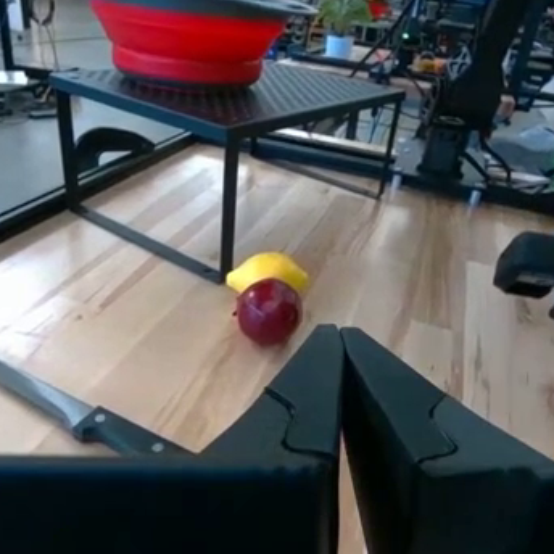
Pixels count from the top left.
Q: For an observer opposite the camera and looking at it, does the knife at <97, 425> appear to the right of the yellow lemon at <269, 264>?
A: yes
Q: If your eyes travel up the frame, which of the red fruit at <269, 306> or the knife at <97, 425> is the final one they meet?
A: the red fruit
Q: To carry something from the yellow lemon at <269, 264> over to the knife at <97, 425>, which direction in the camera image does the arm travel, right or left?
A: left
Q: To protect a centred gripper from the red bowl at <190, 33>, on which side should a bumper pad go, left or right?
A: left
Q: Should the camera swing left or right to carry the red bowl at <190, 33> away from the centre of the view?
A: right
